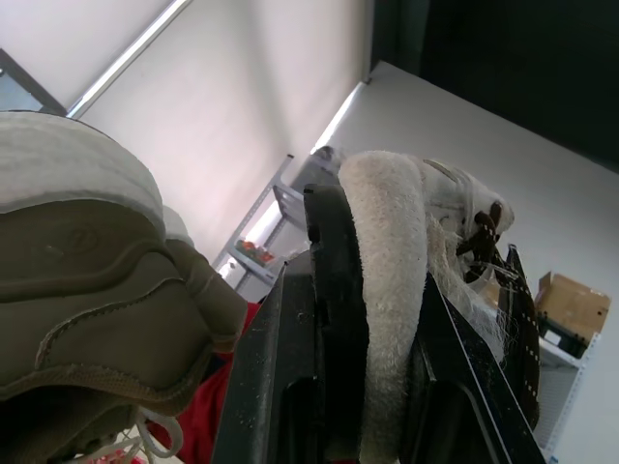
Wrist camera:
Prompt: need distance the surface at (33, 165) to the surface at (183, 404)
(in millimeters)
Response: 84

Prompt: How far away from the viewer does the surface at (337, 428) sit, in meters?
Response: 0.064

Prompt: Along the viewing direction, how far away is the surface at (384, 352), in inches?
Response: 2.4

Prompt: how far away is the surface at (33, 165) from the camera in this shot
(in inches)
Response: 4.5

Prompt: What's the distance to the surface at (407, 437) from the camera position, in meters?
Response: 0.063

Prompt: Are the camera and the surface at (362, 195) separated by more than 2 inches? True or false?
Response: True.

